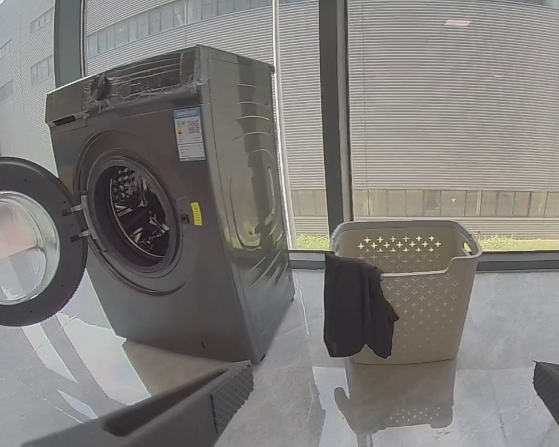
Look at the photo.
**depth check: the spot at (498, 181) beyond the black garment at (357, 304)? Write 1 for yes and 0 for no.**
1

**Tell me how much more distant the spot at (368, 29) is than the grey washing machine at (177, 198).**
0.228m.

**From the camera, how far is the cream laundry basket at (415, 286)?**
0.638m.

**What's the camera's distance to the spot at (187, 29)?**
1.262m.

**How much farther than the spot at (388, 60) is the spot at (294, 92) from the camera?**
0.173m.

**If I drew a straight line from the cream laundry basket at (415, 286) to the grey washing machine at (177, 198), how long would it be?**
0.592m.

